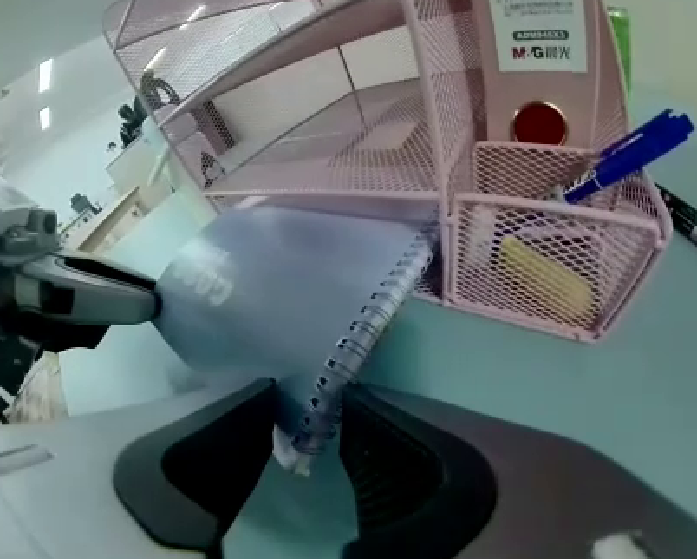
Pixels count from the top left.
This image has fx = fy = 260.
(1) Checking: how far is the point at (406, 306) from my camera right now?
[A] 27cm
[B] 18cm
Solution: B
(2) Checking: how far is the point at (323, 236) from my camera right now?
[A] 13cm
[B] 4cm
[C] 7cm
[D] 24cm
Solution: A
(3) Checking: how far is the point at (422, 250) from my camera right now?
[A] 7cm
[B] 4cm
[C] 12cm
Solution: C
(4) Checking: how far is the point at (397, 325) from my camera right now?
[A] 17cm
[B] 26cm
[C] 40cm
Solution: A
(5) Checking: how far is the point at (226, 254) from my camera right now?
[A] 10cm
[B] 21cm
[C] 7cm
[D] 15cm
Solution: D
(6) Checking: how far is the point at (151, 360) from my camera right now?
[A] 21cm
[B] 64cm
[C] 112cm
[D] 37cm
Solution: A
(7) depth from camera for the point at (477, 122)
[A] 13cm
[B] 24cm
[C] 45cm
[D] 7cm
Solution: A
